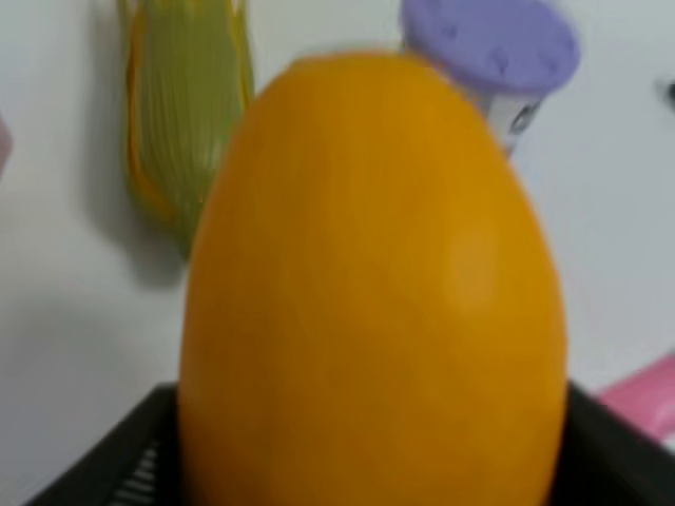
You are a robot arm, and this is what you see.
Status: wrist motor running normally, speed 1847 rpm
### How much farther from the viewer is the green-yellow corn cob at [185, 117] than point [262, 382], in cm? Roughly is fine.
about 11 centimetres

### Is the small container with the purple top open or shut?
It looks shut, with its lid on.

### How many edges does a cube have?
A cube has twelve edges.

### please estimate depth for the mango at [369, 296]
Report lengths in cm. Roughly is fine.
about 8 centimetres

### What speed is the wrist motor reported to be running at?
1847 rpm

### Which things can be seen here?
There is a large orange rounded object, a corn cob, a purple-lidded container, part of a pink object and dark gripper parts on a pale surface.

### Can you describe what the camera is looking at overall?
A smooth orange, rounded object fills the middle of the view, with dark gripper parts at the bottom edge. Behind it, on a pale surface, are a green and yellow corn cob and a small container with a purple lid. A pink object is partly visible at the right.

